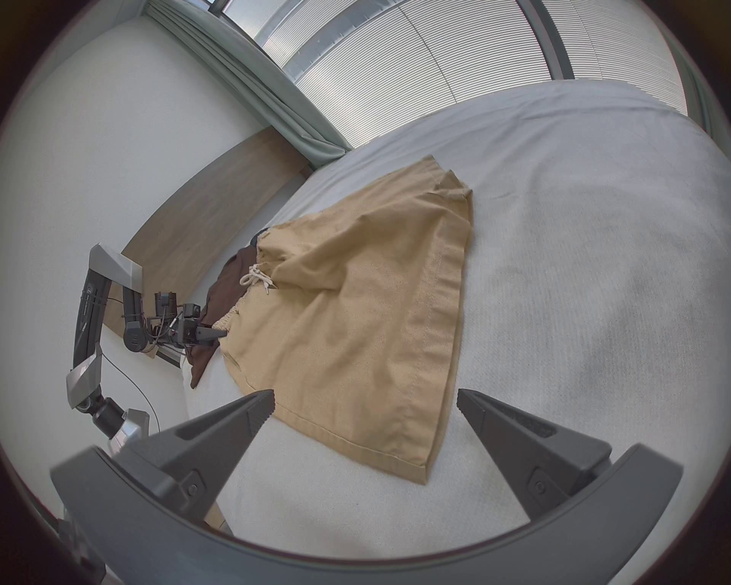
**How far apart are point (411, 288) and point (343, 310) in real space, point to point? I need it in m. Just the number.**
0.071

**Say the depth of point (294, 183). I need it in m. Just the number.**
1.173

**Given point (330, 159) and point (343, 310), return the one farther from the camera.**
point (330, 159)

**I'd like the distance from the camera to point (383, 443). I need it in m. Just the number.**
0.106

**What is the distance between point (438, 127) and point (419, 162), measured point to point? I need it in m. Just the number.**
0.324

**Compared to point (411, 288), how much farther from the lens is point (438, 127)? I need it in m. Just the number.**
0.313

